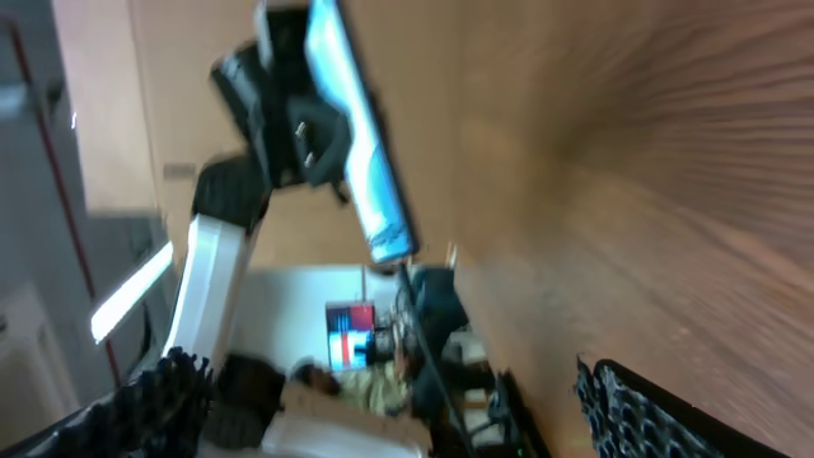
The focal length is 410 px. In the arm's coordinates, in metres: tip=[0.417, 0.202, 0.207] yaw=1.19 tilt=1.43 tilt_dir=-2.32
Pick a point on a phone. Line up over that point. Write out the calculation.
Phone: pixel (366, 153)
Where the gripper would land: right of the picture
Offset right in the picture ≈ -0.149 m
Offset up in the picture ≈ 0.068 m
Picture right, in the arm's axes = (cos(yaw), sin(yaw)) = (cos(1.19), sin(1.19)) = (0.372, 0.928)
Picture up, in the arm's axes = (-sin(yaw), cos(yaw)) = (-0.928, 0.372)
Move = offset right * picture right + offset up * picture up = -0.149 * (0.372, 0.928) + 0.068 * (-0.928, 0.372) = (-0.119, -0.113) m
New position = tip + move = (0.417, 0.202) + (-0.119, -0.113) = (0.298, 0.089) m
Distance to move = sqrt((-0.119)^2 + (-0.113)^2) = 0.164 m
Already lined up (within 0.02 m)? 0.164 >= 0.02, so no
